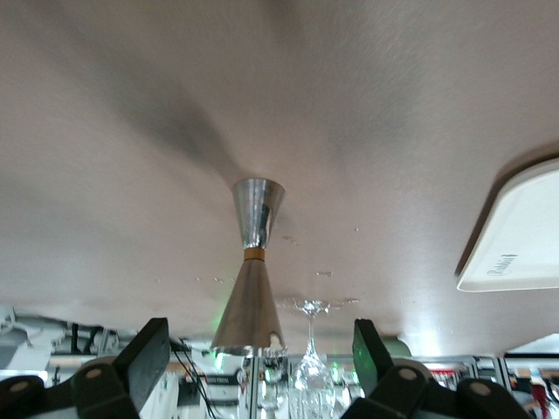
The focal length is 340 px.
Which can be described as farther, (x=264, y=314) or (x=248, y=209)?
(x=248, y=209)

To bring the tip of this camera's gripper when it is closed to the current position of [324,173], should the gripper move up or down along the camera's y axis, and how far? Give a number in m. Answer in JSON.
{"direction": "up", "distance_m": 0.090}

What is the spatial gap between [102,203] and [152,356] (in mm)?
189

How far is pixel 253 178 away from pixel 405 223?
0.149 metres

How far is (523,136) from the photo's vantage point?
0.637ft

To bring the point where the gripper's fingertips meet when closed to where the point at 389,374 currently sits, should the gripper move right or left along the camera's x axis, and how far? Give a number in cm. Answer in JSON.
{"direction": "right", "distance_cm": 4.5}

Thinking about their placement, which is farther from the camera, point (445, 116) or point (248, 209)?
point (248, 209)

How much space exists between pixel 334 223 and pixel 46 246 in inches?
12.69

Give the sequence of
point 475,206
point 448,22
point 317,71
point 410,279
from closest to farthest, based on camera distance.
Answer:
point 448,22, point 317,71, point 475,206, point 410,279

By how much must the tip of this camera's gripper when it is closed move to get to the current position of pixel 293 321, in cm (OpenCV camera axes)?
(3.8, 19.3, 63.1)

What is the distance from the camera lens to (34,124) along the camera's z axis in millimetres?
194

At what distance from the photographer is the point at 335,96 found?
171mm

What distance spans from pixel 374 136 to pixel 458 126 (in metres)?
0.046

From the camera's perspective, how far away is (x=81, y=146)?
211 millimetres

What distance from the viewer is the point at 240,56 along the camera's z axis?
0.150 m

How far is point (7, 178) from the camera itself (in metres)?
0.248

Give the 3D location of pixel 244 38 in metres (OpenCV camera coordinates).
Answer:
(-0.016, -0.074, 0.143)

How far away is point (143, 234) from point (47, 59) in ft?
0.686

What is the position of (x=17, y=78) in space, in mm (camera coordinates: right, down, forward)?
(-129, -66, 163)

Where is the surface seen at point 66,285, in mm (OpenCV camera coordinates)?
(-346, 117, 540)

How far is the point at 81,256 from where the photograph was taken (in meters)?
0.405

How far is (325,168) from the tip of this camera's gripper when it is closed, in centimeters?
11.9

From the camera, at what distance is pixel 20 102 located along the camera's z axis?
0.584 ft

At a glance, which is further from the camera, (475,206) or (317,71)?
(475,206)

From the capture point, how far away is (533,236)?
1.035 feet

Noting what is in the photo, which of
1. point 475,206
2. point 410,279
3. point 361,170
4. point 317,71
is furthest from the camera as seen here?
point 410,279
